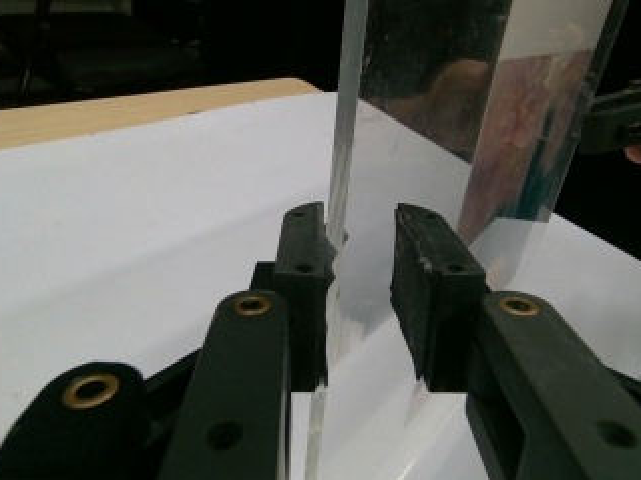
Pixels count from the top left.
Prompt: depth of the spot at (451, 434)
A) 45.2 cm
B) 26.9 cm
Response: B

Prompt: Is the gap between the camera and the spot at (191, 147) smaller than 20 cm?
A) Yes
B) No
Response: B

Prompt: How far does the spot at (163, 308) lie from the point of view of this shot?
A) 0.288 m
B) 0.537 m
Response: A

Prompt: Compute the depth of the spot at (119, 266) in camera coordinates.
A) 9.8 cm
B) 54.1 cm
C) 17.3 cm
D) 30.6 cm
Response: D

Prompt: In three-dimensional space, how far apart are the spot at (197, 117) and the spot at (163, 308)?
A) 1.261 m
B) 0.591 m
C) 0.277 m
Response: C

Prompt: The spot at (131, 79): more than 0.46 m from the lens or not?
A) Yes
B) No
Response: A

